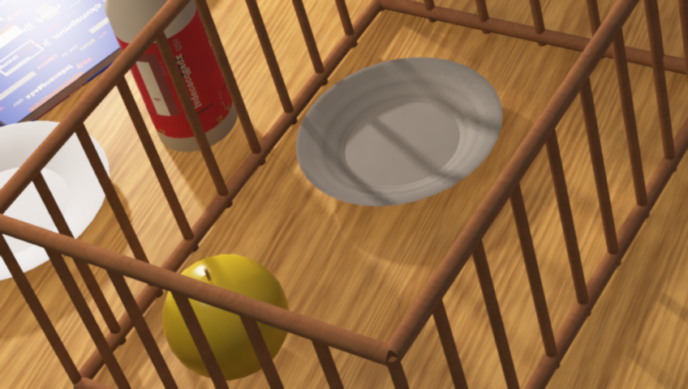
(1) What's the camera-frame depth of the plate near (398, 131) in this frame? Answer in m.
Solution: 1.25
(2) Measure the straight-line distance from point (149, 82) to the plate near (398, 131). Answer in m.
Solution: 0.19
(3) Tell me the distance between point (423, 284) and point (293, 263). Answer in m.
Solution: 0.10
